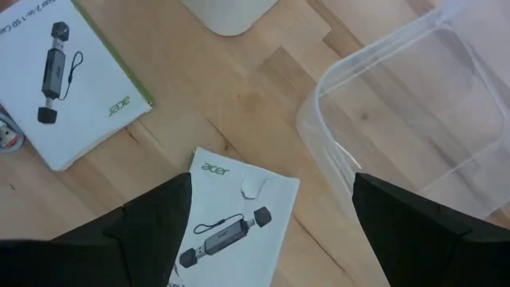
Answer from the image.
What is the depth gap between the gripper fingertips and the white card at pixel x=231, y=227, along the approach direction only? Roughly 65 millimeters.
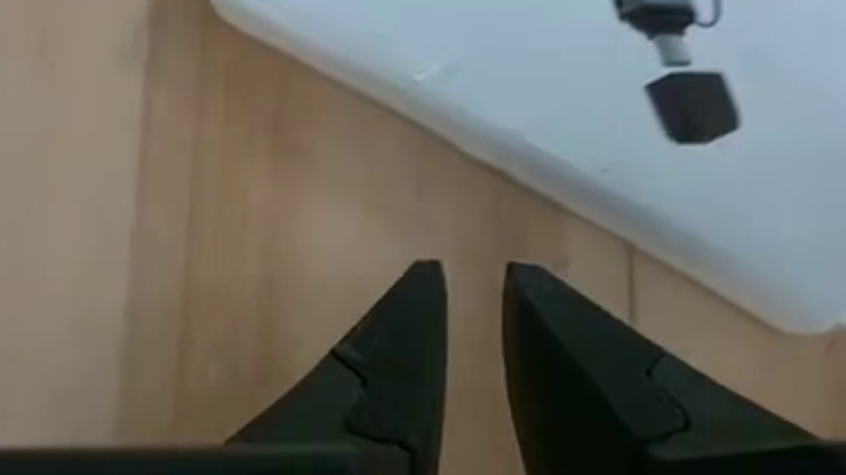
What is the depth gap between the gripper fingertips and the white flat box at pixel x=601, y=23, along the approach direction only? Roughly 24 millimeters.
